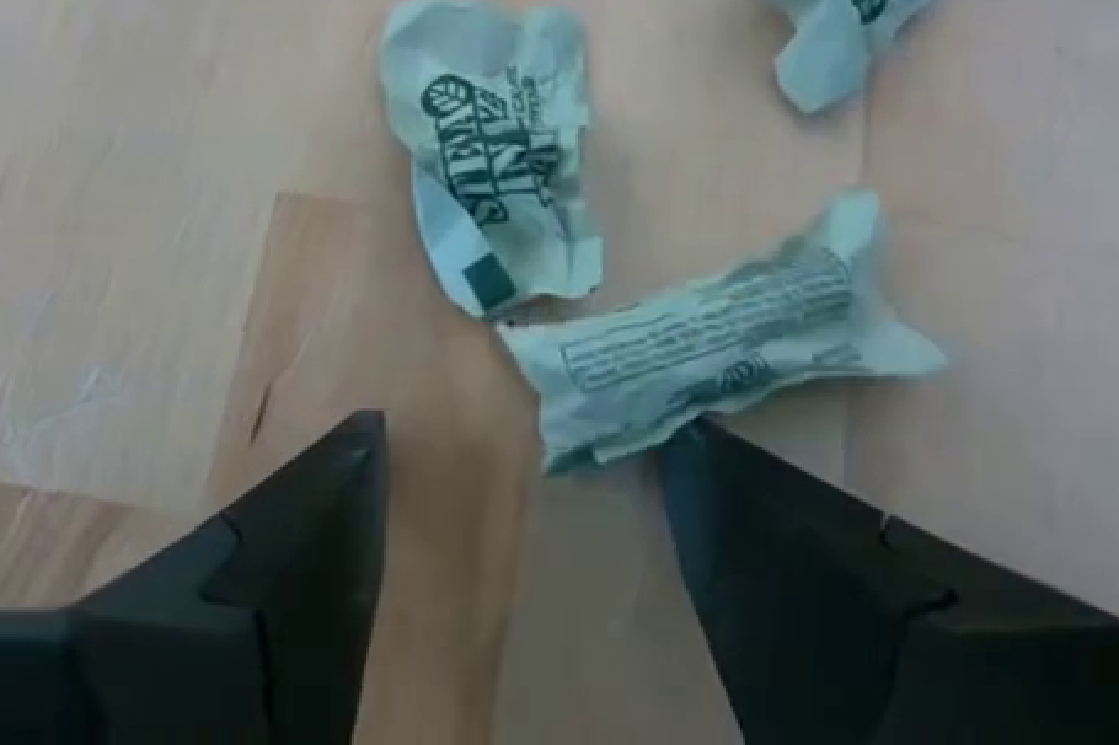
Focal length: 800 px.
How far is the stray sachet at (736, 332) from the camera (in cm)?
11.6
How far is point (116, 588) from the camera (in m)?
0.061
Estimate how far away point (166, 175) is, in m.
0.118
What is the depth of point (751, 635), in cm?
8.2
